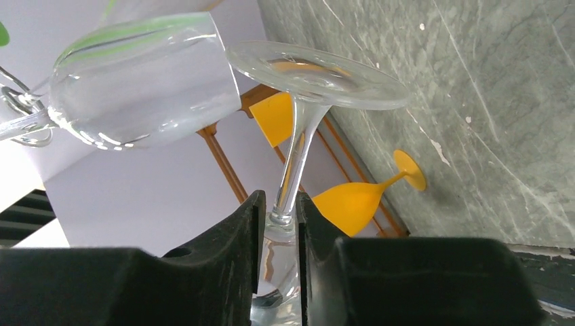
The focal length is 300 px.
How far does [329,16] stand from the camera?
0.422m

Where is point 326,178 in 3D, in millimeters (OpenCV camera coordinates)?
(99, 51, 868)

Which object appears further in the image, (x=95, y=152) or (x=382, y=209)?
(x=95, y=152)

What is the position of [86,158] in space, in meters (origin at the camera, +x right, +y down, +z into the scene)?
(-0.681, -0.010, 0.962)

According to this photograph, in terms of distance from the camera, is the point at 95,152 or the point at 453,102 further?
the point at 95,152

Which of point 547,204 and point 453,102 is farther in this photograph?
point 453,102

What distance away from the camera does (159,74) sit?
5.82 inches

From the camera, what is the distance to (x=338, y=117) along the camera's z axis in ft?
2.221

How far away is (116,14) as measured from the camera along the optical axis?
618 mm

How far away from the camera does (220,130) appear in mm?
954

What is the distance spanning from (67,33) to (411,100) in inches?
26.78

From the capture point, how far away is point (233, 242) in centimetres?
8.2

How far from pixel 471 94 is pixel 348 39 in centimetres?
20.9

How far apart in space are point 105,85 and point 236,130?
813 millimetres

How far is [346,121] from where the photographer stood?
0.623 metres

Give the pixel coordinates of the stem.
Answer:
(296, 160)

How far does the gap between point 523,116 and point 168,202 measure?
2.983 ft

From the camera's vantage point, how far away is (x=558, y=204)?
0.753ft
